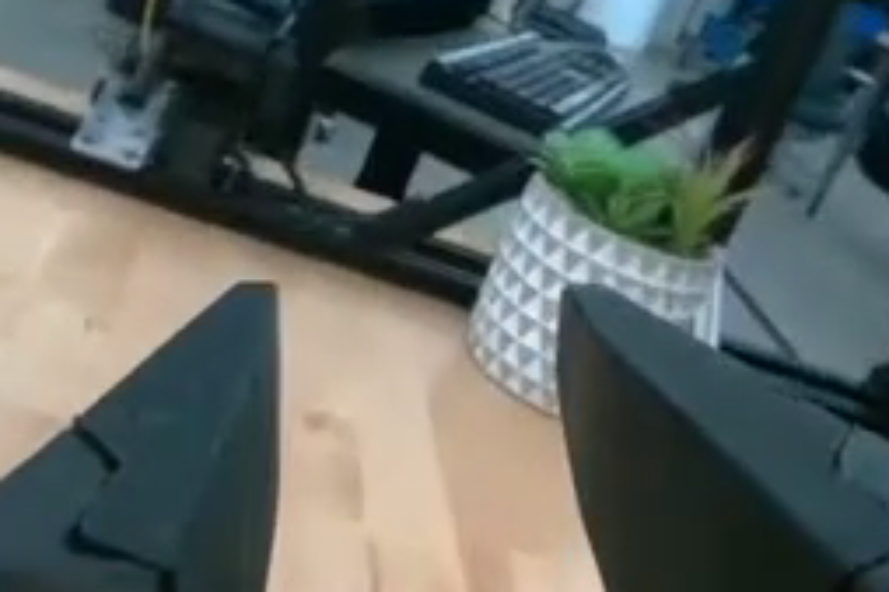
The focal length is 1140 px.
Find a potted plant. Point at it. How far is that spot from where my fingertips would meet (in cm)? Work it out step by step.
Where the fingertips would meet: at (435, 344), depth ≈ 11.0 cm
Potted plant: at (628, 204), depth ≈ 68.2 cm
Forward = object depth - fingertip depth = 68.2 - 11.0 = 57.2 cm
Right of the fingertips ≈ 16.9 cm
Down from the fingertips ≈ 1.6 cm
Distance = √(forward² + right² + down²) = √(57.2² + 16.9² + 1.6²) = 59.7 cm
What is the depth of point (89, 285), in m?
0.641
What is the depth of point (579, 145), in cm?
72.5
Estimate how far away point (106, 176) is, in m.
0.782
